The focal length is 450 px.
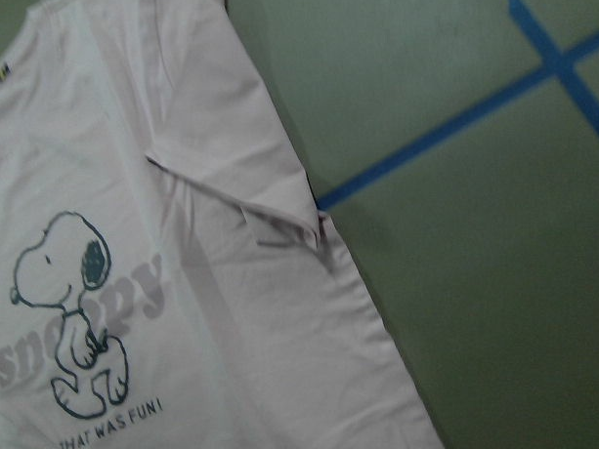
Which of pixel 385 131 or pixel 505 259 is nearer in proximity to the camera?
pixel 505 259

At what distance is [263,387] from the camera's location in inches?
12.19

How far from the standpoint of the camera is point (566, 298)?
246 mm

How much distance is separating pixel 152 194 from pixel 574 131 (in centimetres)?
28.8

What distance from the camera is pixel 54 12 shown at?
1.345 feet

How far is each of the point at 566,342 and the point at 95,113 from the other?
381 millimetres

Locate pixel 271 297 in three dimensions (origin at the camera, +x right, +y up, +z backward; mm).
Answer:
(-20, -50, -312)

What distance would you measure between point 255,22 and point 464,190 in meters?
0.194

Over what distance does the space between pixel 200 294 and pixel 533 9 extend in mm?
281

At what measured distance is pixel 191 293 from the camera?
1.096 ft

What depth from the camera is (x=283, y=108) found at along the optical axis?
12.52 inches

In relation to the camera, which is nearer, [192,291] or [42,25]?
[192,291]

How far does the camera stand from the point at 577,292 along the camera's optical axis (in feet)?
0.802

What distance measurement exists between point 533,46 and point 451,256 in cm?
13.0

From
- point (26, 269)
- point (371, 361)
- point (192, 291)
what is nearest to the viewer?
point (371, 361)

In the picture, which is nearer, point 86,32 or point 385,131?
point 385,131

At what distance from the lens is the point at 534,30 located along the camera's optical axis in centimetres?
26.0

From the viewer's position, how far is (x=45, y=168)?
1.322ft

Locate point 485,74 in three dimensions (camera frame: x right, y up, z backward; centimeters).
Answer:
(11.0, 8.9, -26.8)

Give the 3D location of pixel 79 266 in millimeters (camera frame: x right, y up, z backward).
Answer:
(-185, -36, -380)

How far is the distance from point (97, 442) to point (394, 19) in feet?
1.262

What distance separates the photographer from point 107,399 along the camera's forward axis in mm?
359

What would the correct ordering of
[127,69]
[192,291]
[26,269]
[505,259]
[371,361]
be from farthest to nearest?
[26,269] → [127,69] → [192,291] → [371,361] → [505,259]
